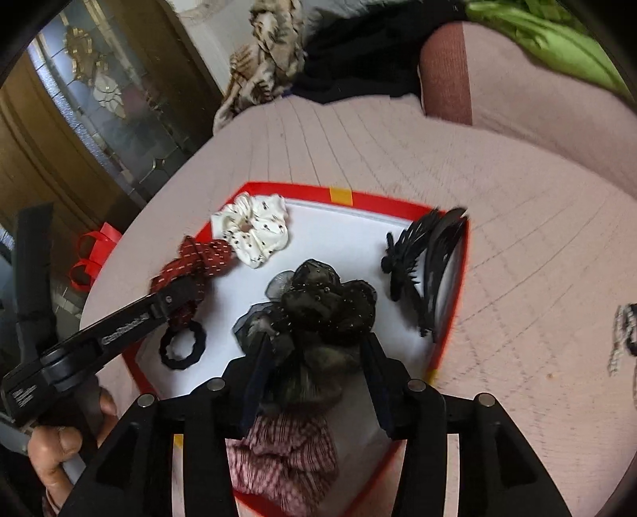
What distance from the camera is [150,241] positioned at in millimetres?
362

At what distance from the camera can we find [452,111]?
316 mm

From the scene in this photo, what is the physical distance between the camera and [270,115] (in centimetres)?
48.3

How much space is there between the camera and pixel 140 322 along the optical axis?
10.6 centimetres

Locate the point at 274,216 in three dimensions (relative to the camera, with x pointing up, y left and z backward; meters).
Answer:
(0.055, 0.039, -0.228)

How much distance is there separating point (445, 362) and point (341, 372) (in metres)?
0.078

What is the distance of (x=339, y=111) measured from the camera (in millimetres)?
389

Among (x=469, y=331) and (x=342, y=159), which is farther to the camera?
(x=342, y=159)

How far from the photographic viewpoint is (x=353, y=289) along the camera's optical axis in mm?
137

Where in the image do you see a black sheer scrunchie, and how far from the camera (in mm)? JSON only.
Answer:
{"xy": [319, 314], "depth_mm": 131}

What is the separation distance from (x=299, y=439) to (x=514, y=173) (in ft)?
1.168

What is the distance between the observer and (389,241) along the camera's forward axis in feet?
0.550

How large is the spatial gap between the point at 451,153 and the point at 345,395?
314 millimetres

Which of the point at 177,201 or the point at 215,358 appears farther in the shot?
the point at 177,201

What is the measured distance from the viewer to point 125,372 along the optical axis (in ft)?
0.717

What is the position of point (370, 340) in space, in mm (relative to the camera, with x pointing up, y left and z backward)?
(-30, -25, -107)

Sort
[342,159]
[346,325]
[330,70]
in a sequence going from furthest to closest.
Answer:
[330,70] → [342,159] → [346,325]

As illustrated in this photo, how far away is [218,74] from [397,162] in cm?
98.6
